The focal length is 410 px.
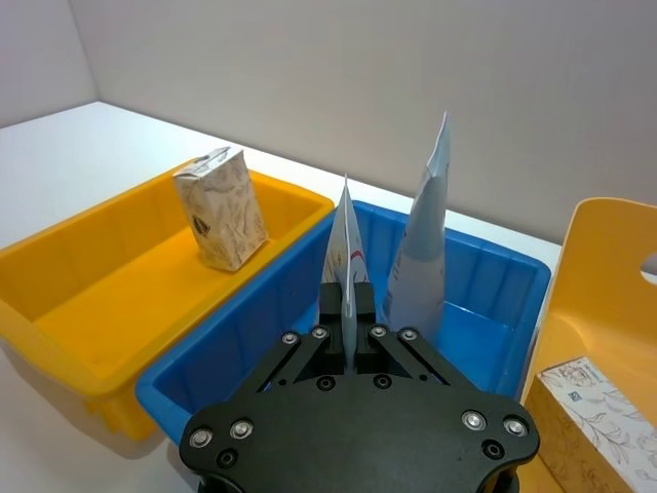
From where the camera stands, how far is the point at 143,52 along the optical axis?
610 mm

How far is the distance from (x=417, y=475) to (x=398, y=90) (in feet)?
1.264

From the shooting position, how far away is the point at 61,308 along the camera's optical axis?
0.336 m

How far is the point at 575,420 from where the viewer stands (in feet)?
0.671

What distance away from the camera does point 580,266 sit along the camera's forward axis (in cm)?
30.0

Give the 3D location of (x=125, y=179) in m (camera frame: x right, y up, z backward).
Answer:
(-0.261, 0.083, -0.511)

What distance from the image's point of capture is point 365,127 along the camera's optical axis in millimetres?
458

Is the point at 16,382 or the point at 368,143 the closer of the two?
the point at 16,382

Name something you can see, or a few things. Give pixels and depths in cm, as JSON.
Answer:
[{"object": "whitish marbled pack", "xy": [590, 394], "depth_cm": 21.4}, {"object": "large yellow bin", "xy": [606, 258], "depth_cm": 28.9}]

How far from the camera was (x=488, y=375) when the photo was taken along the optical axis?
0.287 m

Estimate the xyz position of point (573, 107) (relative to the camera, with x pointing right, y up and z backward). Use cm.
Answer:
(19.9, 11.2, -32.7)

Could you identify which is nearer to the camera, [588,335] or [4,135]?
[588,335]

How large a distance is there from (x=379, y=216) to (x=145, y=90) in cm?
52.9

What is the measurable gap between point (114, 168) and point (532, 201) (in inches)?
20.02

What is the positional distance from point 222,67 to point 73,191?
246 millimetres

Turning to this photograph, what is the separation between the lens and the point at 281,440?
10.2 centimetres

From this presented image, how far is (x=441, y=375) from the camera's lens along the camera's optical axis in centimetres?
13.0
